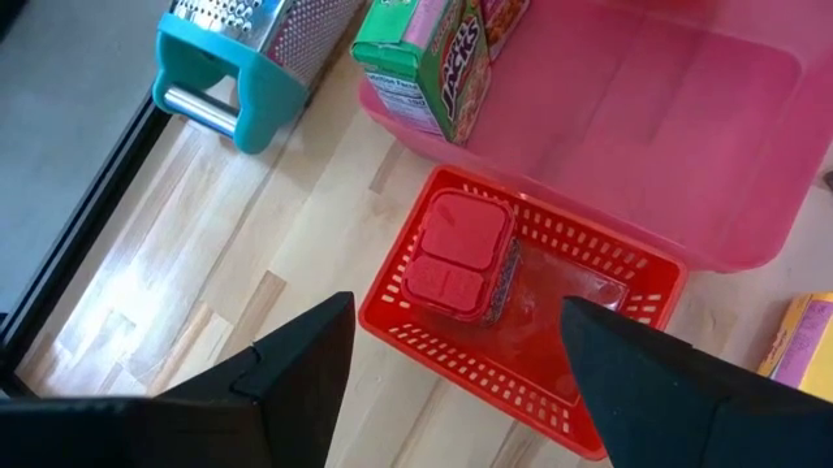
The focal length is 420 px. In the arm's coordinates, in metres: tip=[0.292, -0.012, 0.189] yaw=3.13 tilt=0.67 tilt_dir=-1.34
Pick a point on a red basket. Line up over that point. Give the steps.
Red basket: at (501, 359)
Where the gripper would land: (488, 346)
Error right in the image: about 0.009 m
Error up in the image: about -0.009 m
Image right, in the arm's axes = (cos(yaw), sin(yaw)) = (cos(3.13), sin(3.13)) = (-1.000, 0.012)
Image up, in the arm's axes = (-sin(yaw), cos(yaw)) = (-0.012, -1.000)
Move = error right * image right + error up * image up = 0.009 * (-1.000, 0.012) + (-0.009) * (-0.012, -1.000) = (-0.009, 0.009) m
Goal = tip + move = (0.292, -0.012) + (-0.009, 0.009) = (0.283, -0.003) m
Length of the move = sqrt((-0.009)^2 + 0.009^2) = 0.013 m
Lined up before moving (within 0.02 m)? 0.013 < 0.02, so yes
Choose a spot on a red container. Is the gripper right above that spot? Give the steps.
Red container: at (461, 246)
Where the gripper would land: (488, 346)
Error right in the image: about -0.008 m
Error up in the image: about 0.047 m
Image right, in the arm's axes = (cos(yaw), sin(yaw)) = (cos(3.13), sin(3.13)) = (-1.000, 0.012)
Image up, in the arm's axes = (-sin(yaw), cos(yaw)) = (-0.012, -1.000)
Move = error right * image right + error up * image up = -0.008 * (-1.000, 0.012) + 0.047 * (-0.012, -1.000) = (0.007, -0.047) m
Goal = tip + move = (0.292, -0.012) + (0.007, -0.047) = (0.299, -0.059) m
Length of the move = sqrt(0.007^2 + (-0.047)^2) = 0.048 m
Lined up (within 0.02 m)? 0.048 >= 0.02, so no
